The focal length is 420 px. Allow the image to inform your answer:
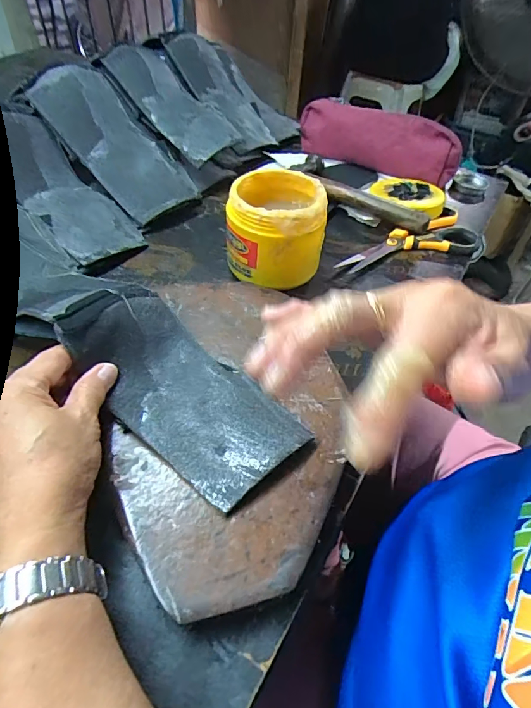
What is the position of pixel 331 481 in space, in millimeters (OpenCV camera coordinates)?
(42, 82, 272)

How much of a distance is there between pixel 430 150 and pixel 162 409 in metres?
0.487

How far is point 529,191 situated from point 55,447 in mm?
1680

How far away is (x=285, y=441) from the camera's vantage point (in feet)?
0.906

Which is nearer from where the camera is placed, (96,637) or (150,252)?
(96,637)

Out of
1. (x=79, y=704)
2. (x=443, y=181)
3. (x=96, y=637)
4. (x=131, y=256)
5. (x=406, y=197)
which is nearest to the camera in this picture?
(x=79, y=704)

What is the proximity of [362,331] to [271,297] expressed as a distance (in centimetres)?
20.9

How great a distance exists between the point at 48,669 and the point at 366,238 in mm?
470

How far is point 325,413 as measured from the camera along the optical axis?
307mm

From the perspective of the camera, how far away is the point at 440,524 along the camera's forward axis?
0.801ft

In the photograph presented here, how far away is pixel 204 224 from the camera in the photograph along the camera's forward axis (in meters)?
0.496

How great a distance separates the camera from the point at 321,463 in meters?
0.280

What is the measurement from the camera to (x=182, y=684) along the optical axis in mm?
216

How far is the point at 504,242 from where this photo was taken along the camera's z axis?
1579mm

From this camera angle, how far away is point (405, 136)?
1.792ft

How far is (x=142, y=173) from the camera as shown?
482 mm

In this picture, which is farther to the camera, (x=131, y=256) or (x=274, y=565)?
(x=131, y=256)

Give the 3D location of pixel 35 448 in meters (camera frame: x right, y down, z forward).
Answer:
(-0.118, 0.049, 0.219)

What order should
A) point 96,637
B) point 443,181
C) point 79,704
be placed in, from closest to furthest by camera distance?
point 79,704 → point 96,637 → point 443,181

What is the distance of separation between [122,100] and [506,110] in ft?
5.794

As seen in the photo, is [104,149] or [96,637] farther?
[104,149]

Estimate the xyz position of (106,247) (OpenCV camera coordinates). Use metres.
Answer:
(-0.163, -0.109, 0.433)

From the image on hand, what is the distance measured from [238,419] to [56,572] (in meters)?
0.135
